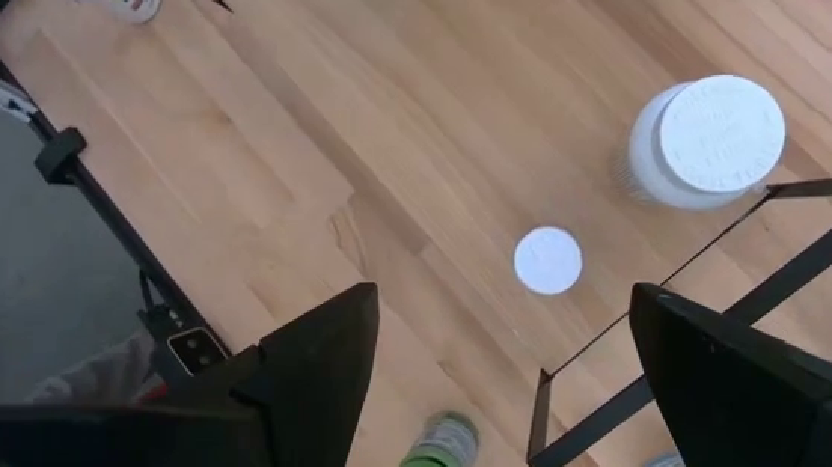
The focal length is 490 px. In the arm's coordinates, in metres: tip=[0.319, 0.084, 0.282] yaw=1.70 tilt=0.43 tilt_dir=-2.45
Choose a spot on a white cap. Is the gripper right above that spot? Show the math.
White cap: pixel (549, 252)
Spot straight below the gripper: (556, 253)
Gap right in the image ≈ -0.004 m
Gap up in the image ≈ 0.001 m
Image right, in the arm's axes = (cos(yaw), sin(yaw)) = (cos(1.70), sin(1.70)) = (-0.129, 0.992)
Image up, in the arm's axes = (-sin(yaw), cos(yaw)) = (-0.992, -0.129)
Move = gap right × image right + gap up × image up = -0.004 × (-0.129, 0.992) + 0.001 × (-0.992, -0.129) = (0.000, -0.004) m
Goal = tip + move = (0.319, 0.084) + (0.000, -0.004) = (0.319, 0.080) m
Distance to move = √(0.000² + (-0.004)²) = 0.004 m
Lined up (within 0.02 m)? 0.004 < 0.02, so yes
